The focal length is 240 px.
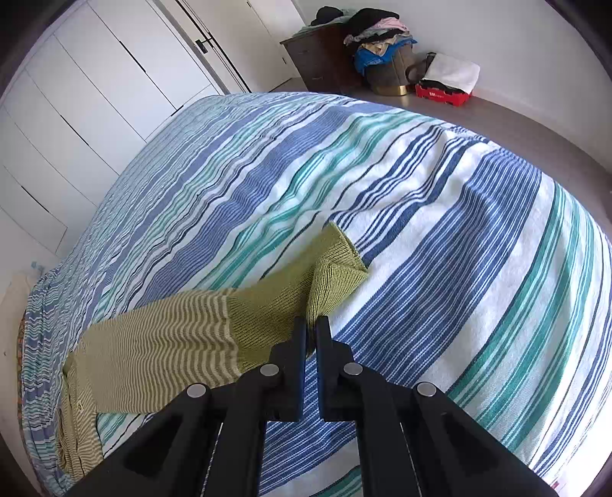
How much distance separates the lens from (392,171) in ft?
0.549

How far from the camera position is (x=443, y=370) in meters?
0.089

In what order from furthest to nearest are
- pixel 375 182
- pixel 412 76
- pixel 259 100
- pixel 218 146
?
pixel 412 76
pixel 259 100
pixel 218 146
pixel 375 182

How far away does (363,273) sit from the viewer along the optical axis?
127mm

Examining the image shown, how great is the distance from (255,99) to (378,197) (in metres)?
0.445

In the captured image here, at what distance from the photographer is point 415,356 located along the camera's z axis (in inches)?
3.88

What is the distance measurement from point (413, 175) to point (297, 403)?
0.167 metres

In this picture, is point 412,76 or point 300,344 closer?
point 300,344

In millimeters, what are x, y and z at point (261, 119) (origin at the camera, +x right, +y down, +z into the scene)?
(-75, -222, 313)

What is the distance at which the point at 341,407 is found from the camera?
0.206ft

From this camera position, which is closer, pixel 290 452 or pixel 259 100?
pixel 290 452

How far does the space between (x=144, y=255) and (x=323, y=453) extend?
0.308 meters

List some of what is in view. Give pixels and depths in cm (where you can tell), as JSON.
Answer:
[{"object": "dark dresser", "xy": [325, 57]}, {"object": "red box", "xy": [444, 94], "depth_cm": 86.5}, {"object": "bedspread", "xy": [459, 249], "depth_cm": 11.5}]

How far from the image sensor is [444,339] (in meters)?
0.096

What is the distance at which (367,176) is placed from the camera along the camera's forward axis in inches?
6.84

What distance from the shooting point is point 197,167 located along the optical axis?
1.069 ft

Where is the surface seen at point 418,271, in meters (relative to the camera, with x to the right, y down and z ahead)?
(0.061, 0.006, 0.121)

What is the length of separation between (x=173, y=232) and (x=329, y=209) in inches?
7.84
